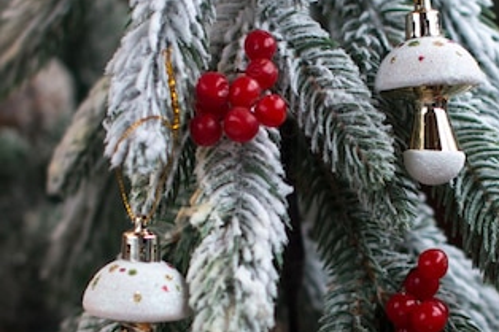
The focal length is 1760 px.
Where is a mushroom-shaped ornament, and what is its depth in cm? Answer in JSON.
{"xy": [137, 315], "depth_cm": 54.4}
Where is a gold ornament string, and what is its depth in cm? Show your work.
Position in the image: (169, 162)
Endpoints: (132, 223), (169, 48)
Size in the image = sqrt((169 - 132)^2 + (223 - 48)^2) = 179 px
Physical size: about 5.7 cm
Depth = focal length * physical size / size in the image = 1760 * 5.7 / 179 = 56.0 cm
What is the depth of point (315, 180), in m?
0.618
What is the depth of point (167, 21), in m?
0.558
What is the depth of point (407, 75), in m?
0.564
